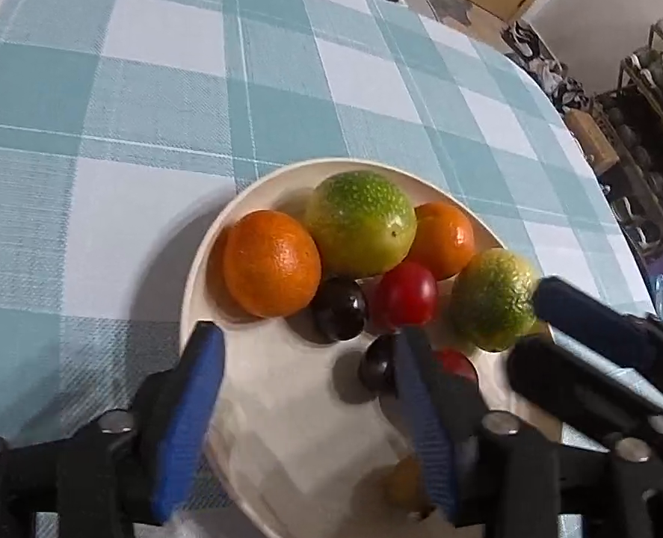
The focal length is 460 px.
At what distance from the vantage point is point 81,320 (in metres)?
0.169

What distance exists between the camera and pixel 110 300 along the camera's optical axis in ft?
0.587

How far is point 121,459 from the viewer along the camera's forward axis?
6.9cm

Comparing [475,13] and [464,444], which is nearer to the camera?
[464,444]

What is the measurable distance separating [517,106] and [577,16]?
2.405 metres

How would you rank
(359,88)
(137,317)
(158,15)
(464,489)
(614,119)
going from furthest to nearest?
1. (614,119)
2. (359,88)
3. (158,15)
4. (137,317)
5. (464,489)

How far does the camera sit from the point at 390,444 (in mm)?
208

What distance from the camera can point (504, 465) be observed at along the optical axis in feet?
0.235

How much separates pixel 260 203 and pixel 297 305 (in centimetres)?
5.1

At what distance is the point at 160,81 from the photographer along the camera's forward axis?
248mm

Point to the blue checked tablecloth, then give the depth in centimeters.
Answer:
(25, 106), 19.4 centimeters

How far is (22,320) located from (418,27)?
0.490 m

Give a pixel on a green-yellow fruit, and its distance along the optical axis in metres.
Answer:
(492, 300), 0.229 metres

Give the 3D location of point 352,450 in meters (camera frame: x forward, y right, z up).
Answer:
(0.198, 0.010, -0.083)

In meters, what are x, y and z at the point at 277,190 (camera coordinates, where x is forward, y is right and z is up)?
(0.218, -0.026, 0.037)

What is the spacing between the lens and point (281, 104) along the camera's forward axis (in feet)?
0.950

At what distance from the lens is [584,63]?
2118 millimetres

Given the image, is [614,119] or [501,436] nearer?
[501,436]

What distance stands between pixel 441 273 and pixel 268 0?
283mm
